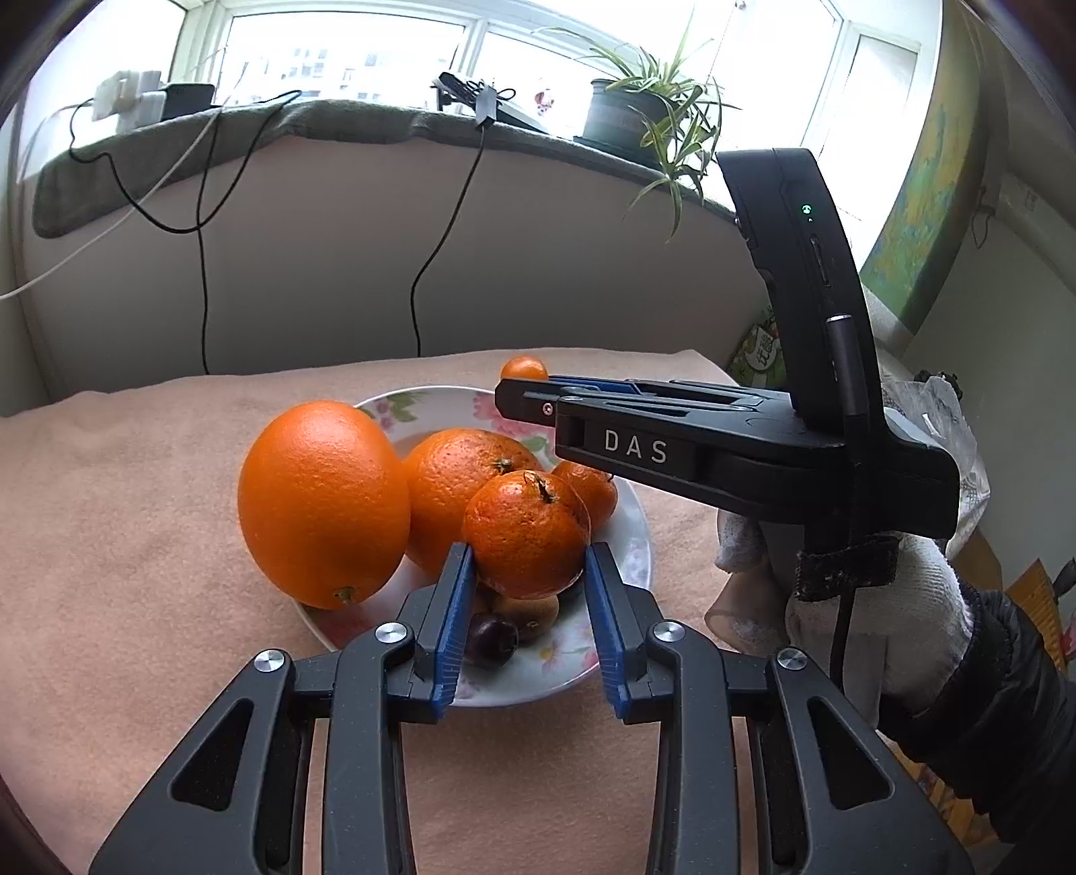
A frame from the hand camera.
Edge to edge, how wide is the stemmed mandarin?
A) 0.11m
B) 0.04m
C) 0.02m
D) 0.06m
B)
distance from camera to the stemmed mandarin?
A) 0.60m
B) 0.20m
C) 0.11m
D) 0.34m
C)
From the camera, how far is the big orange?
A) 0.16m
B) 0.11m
B)
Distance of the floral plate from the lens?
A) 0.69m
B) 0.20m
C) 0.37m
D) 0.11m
B)
